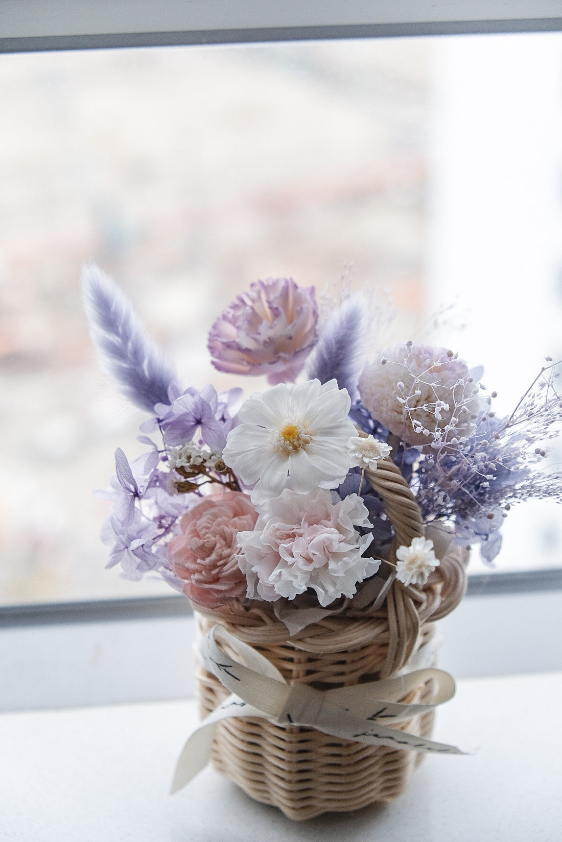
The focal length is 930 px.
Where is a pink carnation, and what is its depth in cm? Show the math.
Location: (212, 548)
Edges: (200, 604), (224, 493)
Size in pixels = √((224 − 200)² + (604 − 493)²) = 114 px
True size ≈ 4.2 cm
Distance = focal length × true size ÷ size in pixels = 930 × 4.2 ÷ 114 = 34.3 cm
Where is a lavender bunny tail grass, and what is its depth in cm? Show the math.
Location: (124, 342)
Edges: (85, 266), (158, 402)
Size in pixels = √((158 − 85)² + (402 − 266)²) = 154 px
True size ≈ 6.1 cm
Distance = focal length × true size ÷ size in pixels = 930 × 6.1 ÷ 154 = 36.8 cm
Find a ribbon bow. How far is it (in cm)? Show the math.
Location: (307, 704)
Edges: (209, 714), (451, 696)
Size in pixels = √((451 − 209)² + (714 − 696)²) = 243 px
True size ≈ 9.2 cm
Distance = focal length × true size ÷ size in pixels = 930 × 9.2 ÷ 243 = 35.2 cm
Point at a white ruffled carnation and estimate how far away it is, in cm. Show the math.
Location: (307, 548)
Edges: (238, 563), (370, 535)
Size in pixels = √((370 − 238)² + (563 − 535)²) = 135 px
True size ≈ 4.7 cm
Distance = focal length × true size ÷ size in pixels = 930 × 4.7 ÷ 135 = 32.4 cm
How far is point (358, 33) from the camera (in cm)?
49.6
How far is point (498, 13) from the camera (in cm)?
48.7
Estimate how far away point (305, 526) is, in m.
0.328
